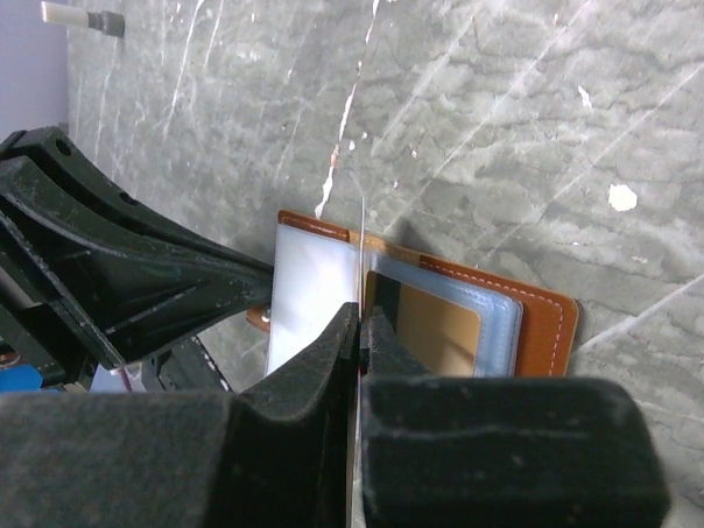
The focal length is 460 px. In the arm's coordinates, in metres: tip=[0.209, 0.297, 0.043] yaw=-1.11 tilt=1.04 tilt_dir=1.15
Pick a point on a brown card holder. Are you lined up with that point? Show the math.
Brown card holder: at (550, 312)
Spot straight below the gripper: (431, 295)
Offset right in the image ≈ 0.045 m
Offset up in the image ≈ 0.002 m
Image right, in the arm's axes = (cos(yaw), sin(yaw)) = (cos(-1.11), sin(-1.11)) = (0.445, -0.896)
Image up, in the arm's axes = (-sin(yaw), cos(yaw)) = (0.896, 0.445)
Move = offset right × image right + offset up × image up = 0.045 × (0.445, -0.896) + 0.002 × (0.896, 0.445) = (0.022, -0.039) m
New position = tip + move = (0.209, 0.297) + (0.022, -0.039) = (0.231, 0.258) m
Distance to move = √(0.022² + (-0.039)²) = 0.045 m
Lined up (within 0.02 m)? 0.045 ≥ 0.02, so no
